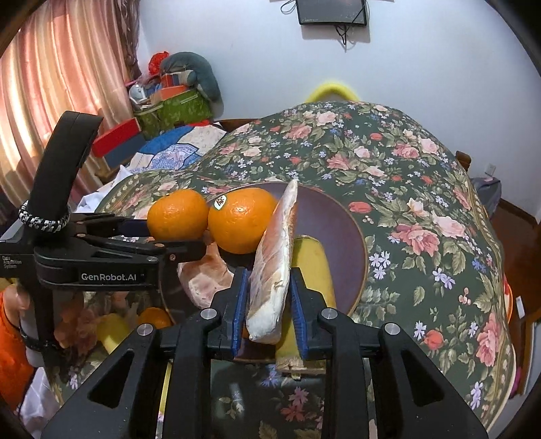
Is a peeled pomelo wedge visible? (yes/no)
yes
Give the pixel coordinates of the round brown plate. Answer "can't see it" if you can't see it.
x=334, y=223
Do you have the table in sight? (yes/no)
yes
